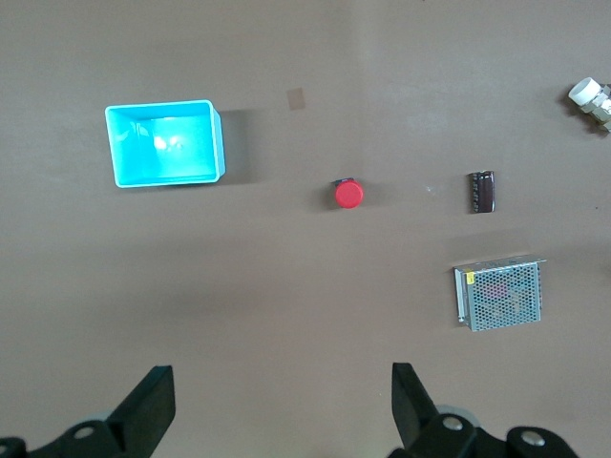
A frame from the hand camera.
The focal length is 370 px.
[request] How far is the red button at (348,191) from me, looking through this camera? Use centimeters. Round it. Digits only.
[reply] 51
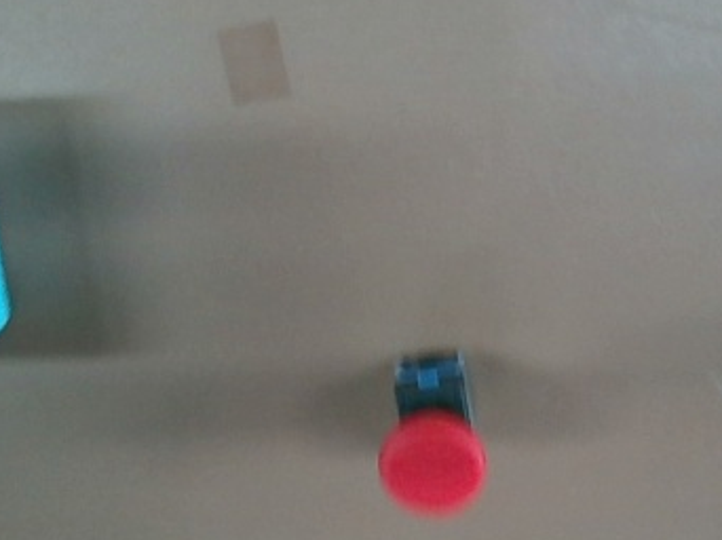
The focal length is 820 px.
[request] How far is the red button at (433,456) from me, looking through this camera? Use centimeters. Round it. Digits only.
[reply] 29
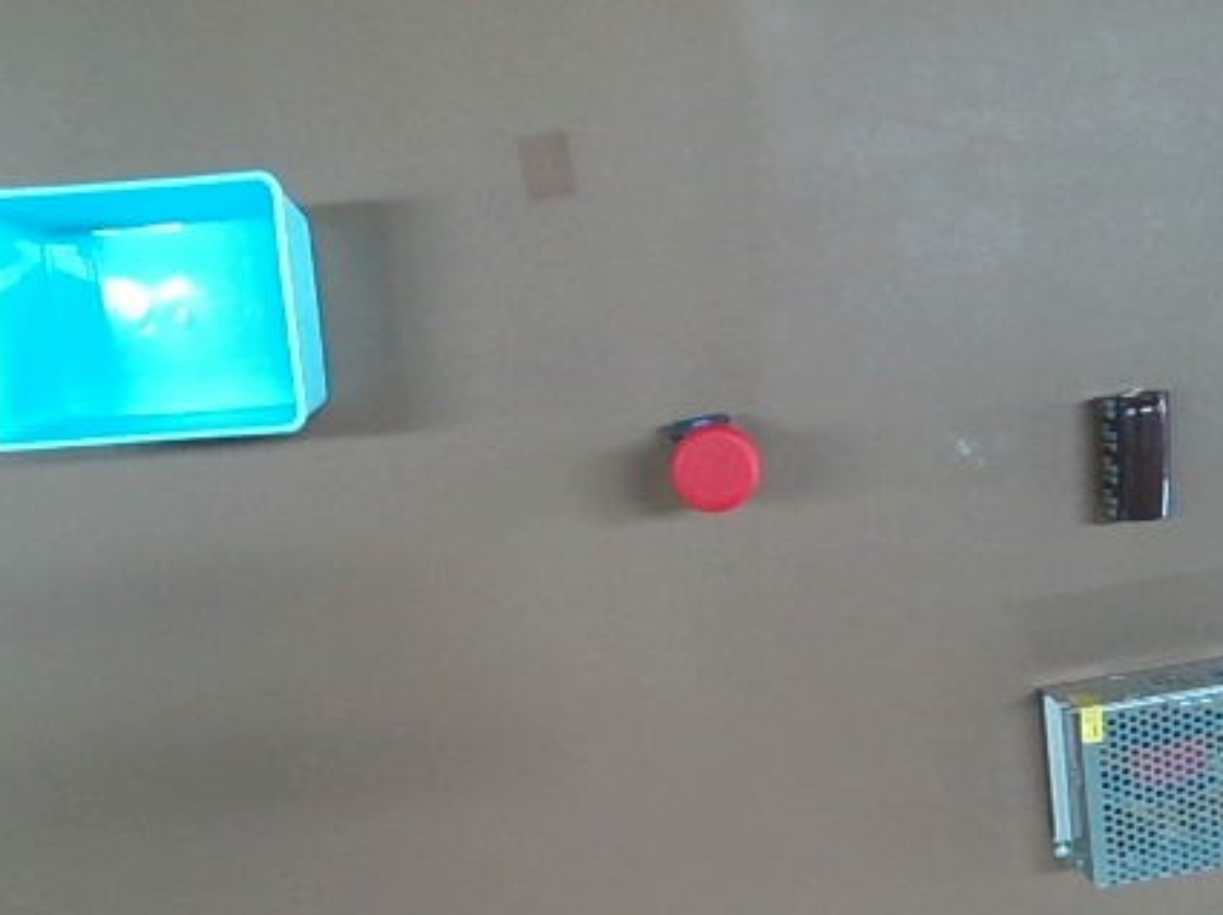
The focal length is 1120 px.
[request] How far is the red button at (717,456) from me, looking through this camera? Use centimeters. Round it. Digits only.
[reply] 49
